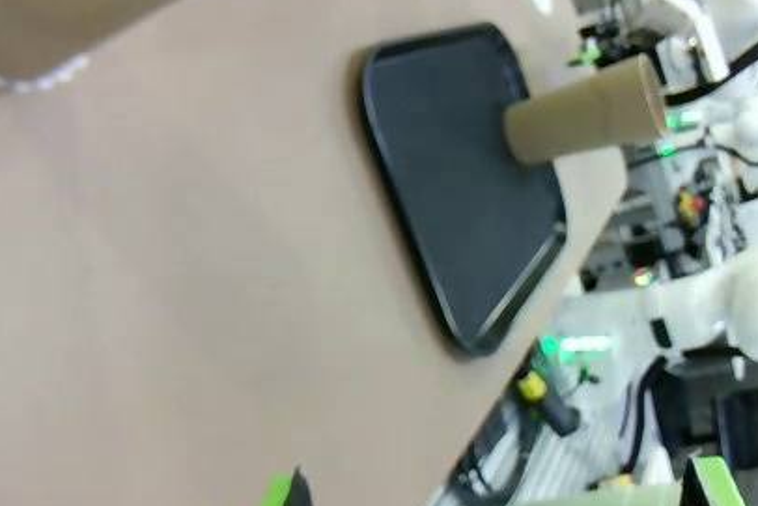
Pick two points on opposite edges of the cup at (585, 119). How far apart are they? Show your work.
Real span ≈ 6.7 cm
Edges: (572, 85), (597, 147)
Span in the image = √((597 - 572)² + (147 - 85)²) = 67 px
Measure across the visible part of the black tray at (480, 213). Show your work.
Real span ≈ 26.3 cm
Edges: (423, 37), (515, 317)
Span in the image = √((515 - 423)² + (317 - 37)²) = 295 px
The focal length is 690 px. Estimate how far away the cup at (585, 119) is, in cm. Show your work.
Distance from the camera = focal length × real span / span in the image = 690 × 6.7 / 67 = 69.0 cm
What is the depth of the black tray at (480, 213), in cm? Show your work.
Distance from the camera = focal length × real span / span in the image = 690 × 26.3 / 295 = 61.5 cm
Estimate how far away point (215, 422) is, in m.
0.320
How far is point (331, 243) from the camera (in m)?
0.429
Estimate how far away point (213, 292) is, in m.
0.337
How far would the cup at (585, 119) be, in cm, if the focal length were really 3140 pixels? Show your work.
Distance from the camera = focal length × real span / span in the image = 3140 × 6.7 / 67 = 314.0 cm
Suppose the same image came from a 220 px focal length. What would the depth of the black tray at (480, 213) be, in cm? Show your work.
Distance from the camera = focal length × real span / span in the image = 220 × 26.3 / 295 = 19.6 cm
